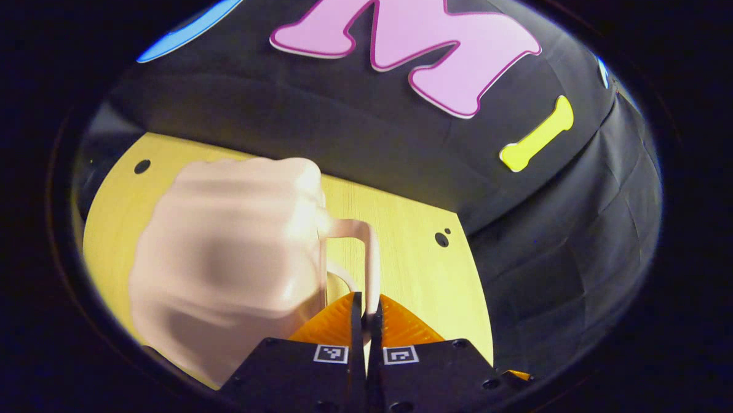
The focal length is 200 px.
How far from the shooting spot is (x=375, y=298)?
0.116 meters

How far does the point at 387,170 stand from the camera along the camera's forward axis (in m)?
0.463

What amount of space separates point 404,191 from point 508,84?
419 mm

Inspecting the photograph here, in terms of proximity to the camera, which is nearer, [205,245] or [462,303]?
[205,245]

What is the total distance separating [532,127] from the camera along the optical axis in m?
0.302

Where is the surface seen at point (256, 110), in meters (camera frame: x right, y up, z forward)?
(-0.195, 0.190, 0.272)

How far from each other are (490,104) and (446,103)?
9.5 centimetres

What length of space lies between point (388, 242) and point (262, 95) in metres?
0.449

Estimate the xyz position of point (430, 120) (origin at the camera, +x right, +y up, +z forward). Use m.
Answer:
(0.113, 0.176, 0.316)

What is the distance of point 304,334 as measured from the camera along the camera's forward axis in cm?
7.8

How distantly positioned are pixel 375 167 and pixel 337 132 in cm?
14.0

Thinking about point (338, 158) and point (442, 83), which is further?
point (338, 158)

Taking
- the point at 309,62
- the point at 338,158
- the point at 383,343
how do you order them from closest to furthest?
the point at 383,343
the point at 309,62
the point at 338,158

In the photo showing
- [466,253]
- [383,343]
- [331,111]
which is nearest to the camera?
[383,343]

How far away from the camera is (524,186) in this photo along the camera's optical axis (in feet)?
1.732

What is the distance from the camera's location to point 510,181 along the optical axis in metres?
0.502

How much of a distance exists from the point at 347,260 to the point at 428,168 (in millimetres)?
301

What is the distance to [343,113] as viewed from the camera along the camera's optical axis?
0.987 ft

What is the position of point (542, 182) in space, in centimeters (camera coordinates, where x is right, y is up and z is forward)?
(64.4, 10.1, 50.8)

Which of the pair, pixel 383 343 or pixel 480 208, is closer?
pixel 383 343

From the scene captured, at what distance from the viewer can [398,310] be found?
0.107 m

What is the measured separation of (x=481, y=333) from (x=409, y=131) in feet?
2.042

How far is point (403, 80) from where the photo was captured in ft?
0.786
